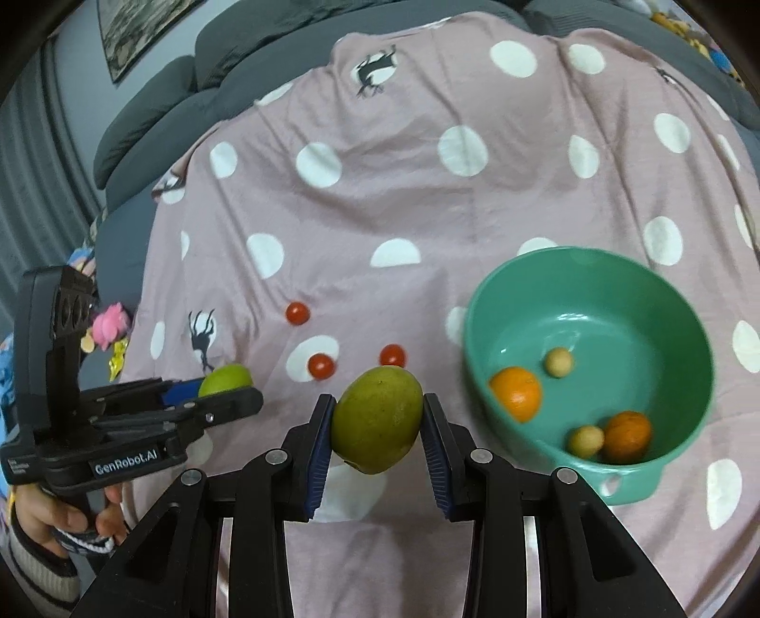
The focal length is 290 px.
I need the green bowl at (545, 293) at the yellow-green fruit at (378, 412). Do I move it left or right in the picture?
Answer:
left
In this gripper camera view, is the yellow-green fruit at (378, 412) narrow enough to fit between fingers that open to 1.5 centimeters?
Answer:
nope
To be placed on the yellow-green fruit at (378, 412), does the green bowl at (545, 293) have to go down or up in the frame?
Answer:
down
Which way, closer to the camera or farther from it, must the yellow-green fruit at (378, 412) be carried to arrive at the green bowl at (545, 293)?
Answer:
farther
